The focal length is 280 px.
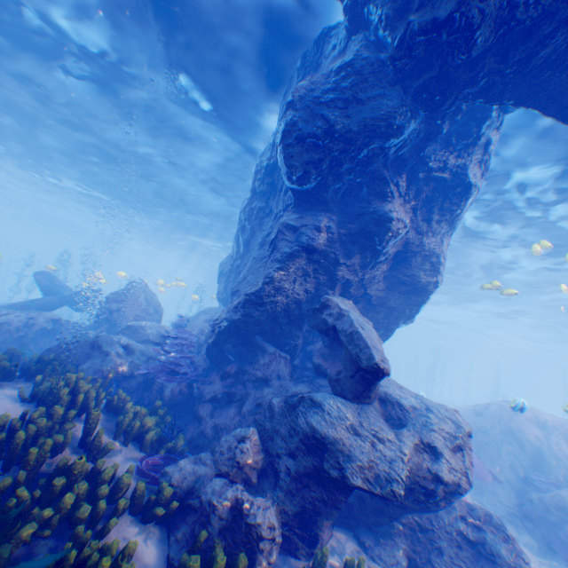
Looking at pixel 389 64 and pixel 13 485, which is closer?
pixel 13 485

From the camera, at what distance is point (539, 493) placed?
425 inches

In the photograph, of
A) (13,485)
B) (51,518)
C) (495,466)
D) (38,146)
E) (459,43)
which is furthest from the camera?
(38,146)

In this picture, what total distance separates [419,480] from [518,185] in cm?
1324

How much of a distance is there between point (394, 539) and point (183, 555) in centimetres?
444

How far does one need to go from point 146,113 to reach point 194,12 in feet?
20.9

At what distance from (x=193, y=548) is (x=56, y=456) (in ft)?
9.17

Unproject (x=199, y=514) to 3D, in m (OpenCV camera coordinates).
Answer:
(-1.35, 3.66, 4.52)

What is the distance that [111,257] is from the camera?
71.4 m

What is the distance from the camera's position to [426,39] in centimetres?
530

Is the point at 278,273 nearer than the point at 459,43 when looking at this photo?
No

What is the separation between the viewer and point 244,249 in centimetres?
1352

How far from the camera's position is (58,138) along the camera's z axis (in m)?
18.0

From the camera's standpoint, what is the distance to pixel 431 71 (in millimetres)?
5914

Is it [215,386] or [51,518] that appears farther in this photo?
[215,386]

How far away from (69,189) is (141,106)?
19.7 m

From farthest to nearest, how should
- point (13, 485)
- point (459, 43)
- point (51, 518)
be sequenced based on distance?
point (459, 43), point (13, 485), point (51, 518)

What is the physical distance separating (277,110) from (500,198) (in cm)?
1125

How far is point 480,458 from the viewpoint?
41.9ft

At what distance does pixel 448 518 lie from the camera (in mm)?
6055

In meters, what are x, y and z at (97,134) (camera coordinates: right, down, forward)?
(-10.83, -8.67, 16.47)

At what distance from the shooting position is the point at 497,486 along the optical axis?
11.6 m

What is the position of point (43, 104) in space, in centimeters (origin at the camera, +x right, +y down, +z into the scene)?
(-1259, -939, 1484)
